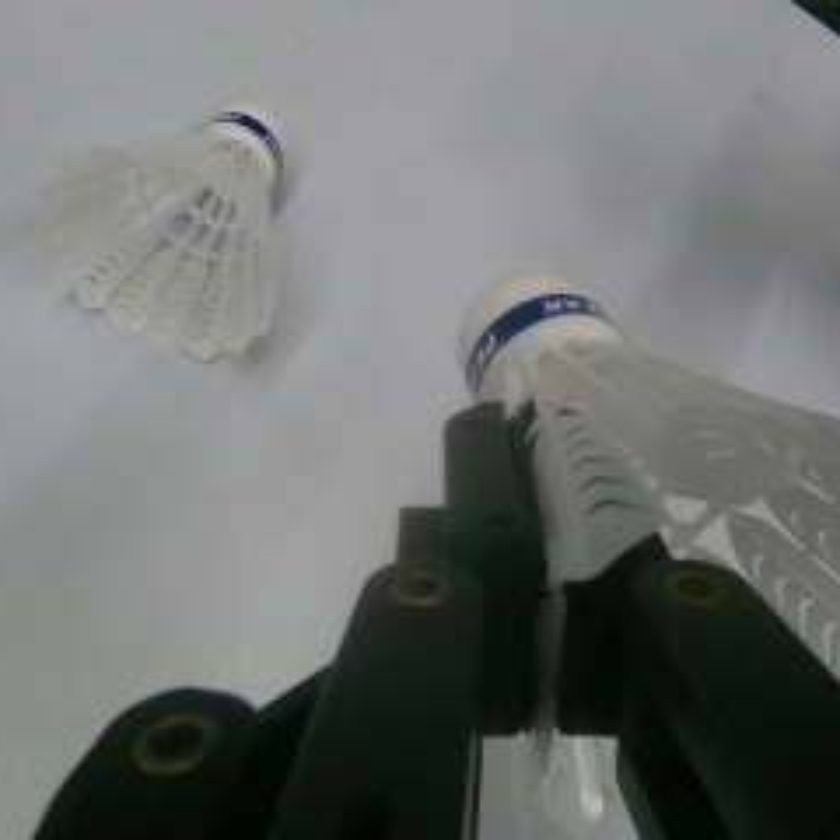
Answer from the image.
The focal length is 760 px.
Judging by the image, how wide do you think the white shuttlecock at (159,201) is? Maybe 5.8 centimeters.
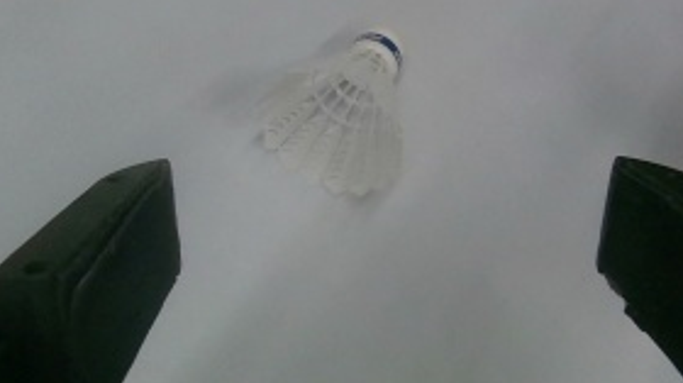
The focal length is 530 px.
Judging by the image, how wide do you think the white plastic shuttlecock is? Maybe 6.2 centimeters.
